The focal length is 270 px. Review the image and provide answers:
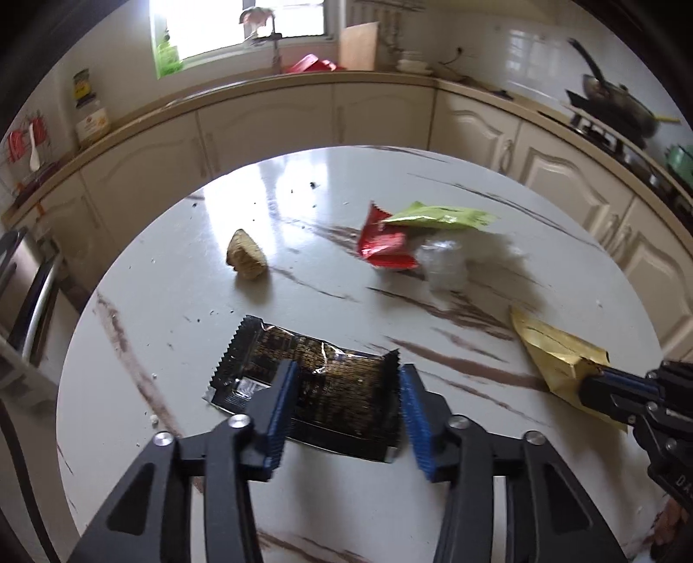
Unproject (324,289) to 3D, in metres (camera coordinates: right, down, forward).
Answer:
(-0.017, -0.009, 0.179)

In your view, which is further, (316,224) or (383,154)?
(383,154)

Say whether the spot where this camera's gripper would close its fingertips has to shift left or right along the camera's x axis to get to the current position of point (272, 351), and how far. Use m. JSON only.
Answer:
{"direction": "left", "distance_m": 0.043}

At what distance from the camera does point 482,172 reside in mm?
312

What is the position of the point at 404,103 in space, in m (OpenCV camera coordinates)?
(0.187, -0.698, 0.761)

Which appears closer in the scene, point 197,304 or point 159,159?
point 197,304

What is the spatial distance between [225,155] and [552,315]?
0.833 metres

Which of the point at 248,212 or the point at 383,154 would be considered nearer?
the point at 248,212

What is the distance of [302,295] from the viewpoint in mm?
176

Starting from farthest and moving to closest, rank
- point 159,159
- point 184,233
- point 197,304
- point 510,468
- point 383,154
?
point 159,159, point 383,154, point 184,233, point 197,304, point 510,468

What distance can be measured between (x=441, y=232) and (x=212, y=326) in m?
0.166

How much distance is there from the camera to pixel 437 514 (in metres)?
0.096

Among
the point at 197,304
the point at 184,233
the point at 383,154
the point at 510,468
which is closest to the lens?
the point at 510,468

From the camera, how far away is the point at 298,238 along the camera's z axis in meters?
0.212

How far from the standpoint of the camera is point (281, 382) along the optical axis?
10.2 centimetres

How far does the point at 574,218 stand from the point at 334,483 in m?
0.801

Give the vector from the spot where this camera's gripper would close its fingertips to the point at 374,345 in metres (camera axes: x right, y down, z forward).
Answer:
(0.014, -0.012, 0.023)

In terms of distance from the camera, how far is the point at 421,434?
0.079m

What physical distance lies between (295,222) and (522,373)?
206mm

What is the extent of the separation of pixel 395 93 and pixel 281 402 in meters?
0.988

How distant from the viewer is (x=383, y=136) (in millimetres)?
837

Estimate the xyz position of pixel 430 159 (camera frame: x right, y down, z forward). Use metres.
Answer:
(0.107, -0.196, 0.327)

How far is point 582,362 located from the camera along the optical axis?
98 millimetres

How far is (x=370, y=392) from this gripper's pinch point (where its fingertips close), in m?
0.013

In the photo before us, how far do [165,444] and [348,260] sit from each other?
0.163 m

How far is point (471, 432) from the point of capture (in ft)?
0.239

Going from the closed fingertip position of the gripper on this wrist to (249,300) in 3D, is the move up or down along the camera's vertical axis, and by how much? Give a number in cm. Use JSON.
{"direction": "up", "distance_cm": 3.7}
